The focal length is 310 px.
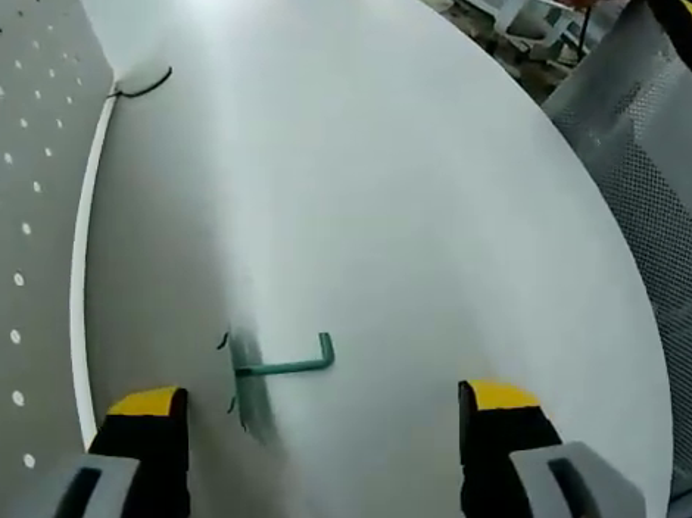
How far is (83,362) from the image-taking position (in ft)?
0.358

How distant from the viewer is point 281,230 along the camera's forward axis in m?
0.149

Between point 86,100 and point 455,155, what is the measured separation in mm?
261

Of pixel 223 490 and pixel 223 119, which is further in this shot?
pixel 223 119

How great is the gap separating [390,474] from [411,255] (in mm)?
102

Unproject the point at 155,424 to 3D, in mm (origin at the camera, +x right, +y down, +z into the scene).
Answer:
(-58, 53, 74)

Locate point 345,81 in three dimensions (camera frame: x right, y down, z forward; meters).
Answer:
(0.001, -0.127, 0.198)

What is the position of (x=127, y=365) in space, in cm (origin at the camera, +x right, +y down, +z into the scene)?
(-10.2, 5.3, 11.5)

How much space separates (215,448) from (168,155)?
6.57 inches

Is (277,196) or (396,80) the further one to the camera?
(396,80)

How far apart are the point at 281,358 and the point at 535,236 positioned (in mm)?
152

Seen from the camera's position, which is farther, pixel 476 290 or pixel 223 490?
pixel 476 290

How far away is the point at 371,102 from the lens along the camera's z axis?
19.0 centimetres

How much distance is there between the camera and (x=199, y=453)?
0.343ft

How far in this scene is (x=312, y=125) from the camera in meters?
0.178

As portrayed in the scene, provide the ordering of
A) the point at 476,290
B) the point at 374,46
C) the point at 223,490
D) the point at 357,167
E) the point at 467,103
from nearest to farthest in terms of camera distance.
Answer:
the point at 223,490
the point at 476,290
the point at 357,167
the point at 467,103
the point at 374,46

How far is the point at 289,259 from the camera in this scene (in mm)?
143

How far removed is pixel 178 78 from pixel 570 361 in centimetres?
33.6

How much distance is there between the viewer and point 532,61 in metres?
1.339

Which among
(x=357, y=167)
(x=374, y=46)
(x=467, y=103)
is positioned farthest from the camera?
(x=374, y=46)

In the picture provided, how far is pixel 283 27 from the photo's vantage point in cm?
23.4

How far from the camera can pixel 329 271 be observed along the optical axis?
0.142 m
